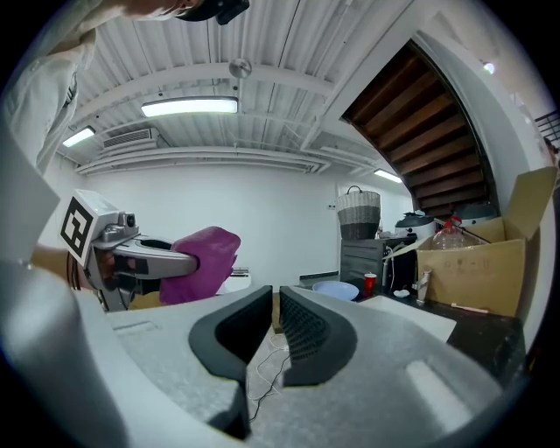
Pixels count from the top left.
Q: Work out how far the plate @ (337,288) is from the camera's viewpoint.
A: 2.4 ft
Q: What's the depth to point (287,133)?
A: 6.7 ft
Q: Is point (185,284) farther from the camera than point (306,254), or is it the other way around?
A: Point (306,254)
